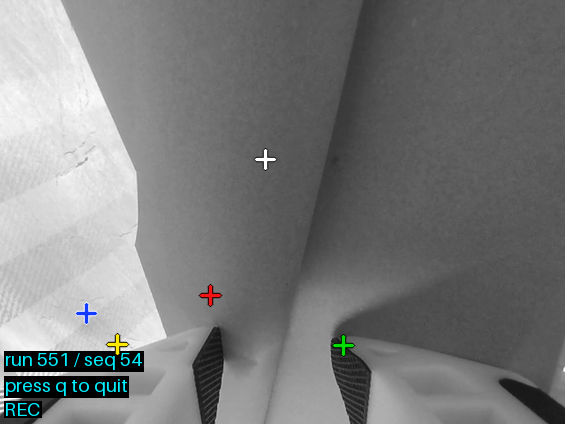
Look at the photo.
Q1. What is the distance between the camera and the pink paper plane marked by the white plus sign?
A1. About 6.7 cm.

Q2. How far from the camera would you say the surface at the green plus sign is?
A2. About 8.0 cm.

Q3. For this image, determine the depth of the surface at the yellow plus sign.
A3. About 18.4 cm.

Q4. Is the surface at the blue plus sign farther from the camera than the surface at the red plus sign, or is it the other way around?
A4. The surface at the blue plus sign.

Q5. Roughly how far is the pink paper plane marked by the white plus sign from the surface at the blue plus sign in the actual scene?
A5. About 16.3 cm.

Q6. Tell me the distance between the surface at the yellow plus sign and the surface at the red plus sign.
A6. About 12.6 cm.

